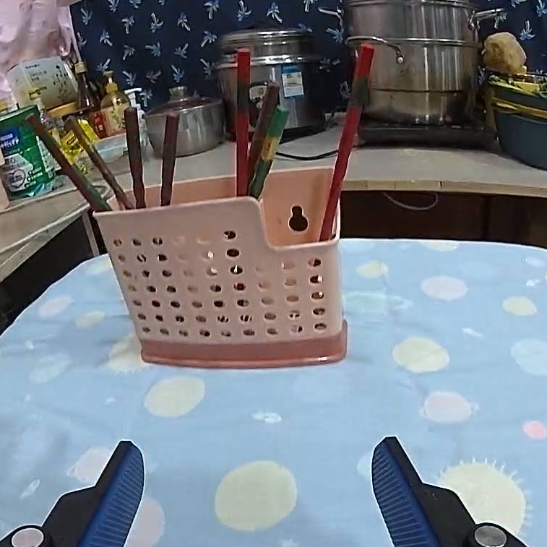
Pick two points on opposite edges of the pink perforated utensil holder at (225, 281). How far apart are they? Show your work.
Real size: about 16.1 cm
Edges: (211, 179), (234, 367)
Apparent size = sqrt((234 - 211)^2 + (367 - 179)^2) = 189 px
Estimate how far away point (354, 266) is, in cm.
49.3
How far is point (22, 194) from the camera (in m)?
0.867
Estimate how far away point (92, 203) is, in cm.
32.7
